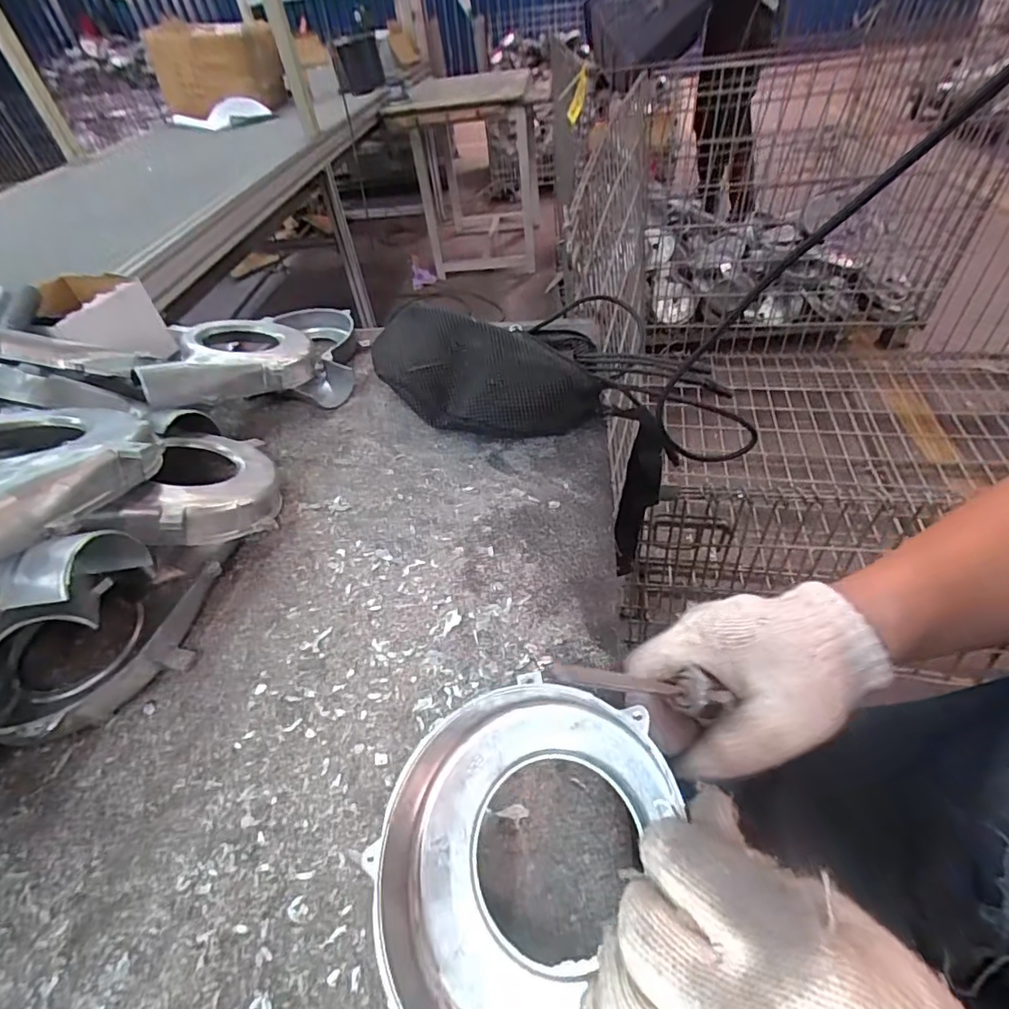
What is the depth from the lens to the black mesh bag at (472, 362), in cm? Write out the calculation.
Edges: (372, 346), (599, 412)
Actual size parallel to the image plane ~ 25.0 cm
Size in the image = sqrt((599 - 372)**2 + (412 - 346)**2) = 236 px
Focal length ~ 530 px
Distance = focal length * actual size / size in the image = 530 * 25.0 / 236 = 56.1 cm
